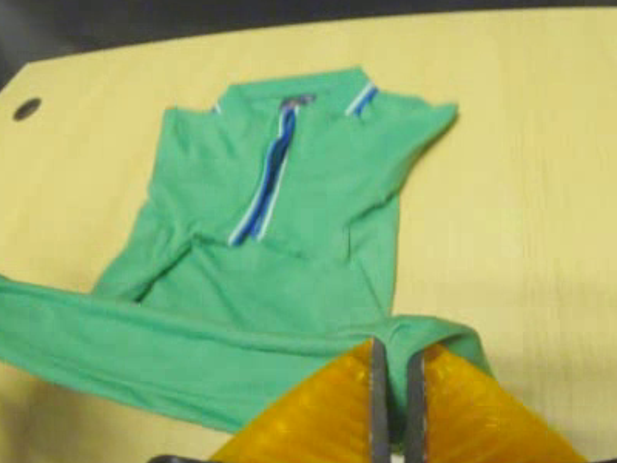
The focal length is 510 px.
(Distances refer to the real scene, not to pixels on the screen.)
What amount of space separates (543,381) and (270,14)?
63.4 cm

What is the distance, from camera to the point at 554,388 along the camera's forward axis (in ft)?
0.900

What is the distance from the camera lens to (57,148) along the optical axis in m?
0.577

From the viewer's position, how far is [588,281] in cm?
30.7

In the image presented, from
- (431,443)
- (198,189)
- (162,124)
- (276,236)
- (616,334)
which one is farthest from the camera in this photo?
(162,124)

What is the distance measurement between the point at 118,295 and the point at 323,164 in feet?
0.720

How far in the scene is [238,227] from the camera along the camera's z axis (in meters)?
0.400

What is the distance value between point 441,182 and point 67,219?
38.1 cm

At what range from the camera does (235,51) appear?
61.2 cm

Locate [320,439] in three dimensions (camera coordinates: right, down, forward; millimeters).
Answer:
(0, 53, 102)

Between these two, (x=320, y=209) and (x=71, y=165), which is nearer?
(x=320, y=209)

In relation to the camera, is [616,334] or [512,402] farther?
[616,334]

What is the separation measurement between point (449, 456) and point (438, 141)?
1.221 ft

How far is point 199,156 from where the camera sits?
0.476 meters

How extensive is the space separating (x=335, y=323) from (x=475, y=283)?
103 mm

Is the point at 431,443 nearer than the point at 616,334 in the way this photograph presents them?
Yes

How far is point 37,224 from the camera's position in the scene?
1.615ft

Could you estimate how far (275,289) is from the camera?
1.218 ft

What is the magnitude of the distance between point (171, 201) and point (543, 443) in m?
0.397

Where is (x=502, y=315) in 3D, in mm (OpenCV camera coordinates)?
(128, 70, 316)

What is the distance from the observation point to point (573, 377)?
274 millimetres

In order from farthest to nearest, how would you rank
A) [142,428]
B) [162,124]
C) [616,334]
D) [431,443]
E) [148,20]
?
1. [148,20]
2. [162,124]
3. [142,428]
4. [616,334]
5. [431,443]

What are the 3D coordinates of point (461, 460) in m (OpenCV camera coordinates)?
(0.028, 0.056, 0.090)
